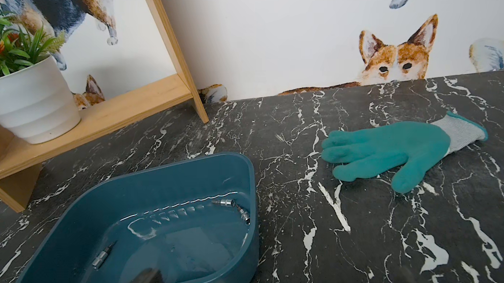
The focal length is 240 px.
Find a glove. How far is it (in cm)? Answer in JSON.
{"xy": [416, 144], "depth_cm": 34.0}
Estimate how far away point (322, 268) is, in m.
0.259
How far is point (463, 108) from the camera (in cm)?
41.0
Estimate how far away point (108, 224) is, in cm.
34.8
